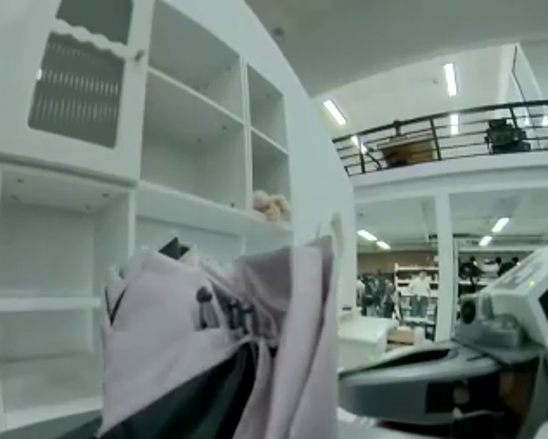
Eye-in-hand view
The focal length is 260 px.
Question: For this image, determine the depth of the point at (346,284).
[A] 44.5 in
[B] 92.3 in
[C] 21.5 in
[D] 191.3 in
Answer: [B]

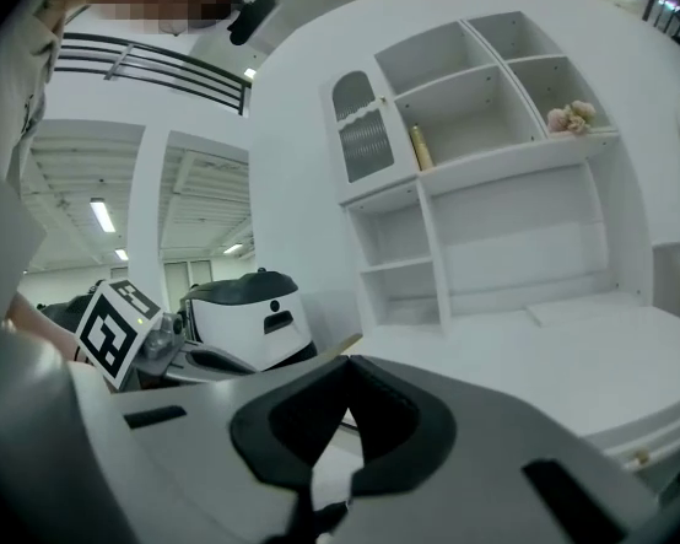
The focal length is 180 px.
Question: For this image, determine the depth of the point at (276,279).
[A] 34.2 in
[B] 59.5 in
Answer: [A]

